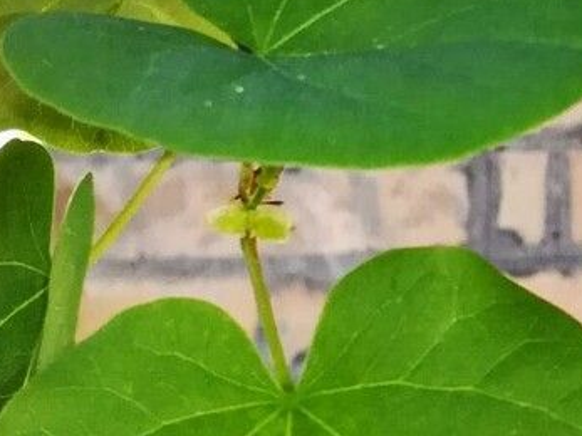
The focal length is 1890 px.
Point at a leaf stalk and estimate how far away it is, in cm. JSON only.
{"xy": [133, 205], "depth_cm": 30.9}
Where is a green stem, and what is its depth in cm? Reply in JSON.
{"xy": [267, 312], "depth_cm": 28.8}
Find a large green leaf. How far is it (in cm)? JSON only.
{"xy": [371, 20], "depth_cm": 24.5}
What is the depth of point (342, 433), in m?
0.27
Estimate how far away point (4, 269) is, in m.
0.31
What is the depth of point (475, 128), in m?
0.21
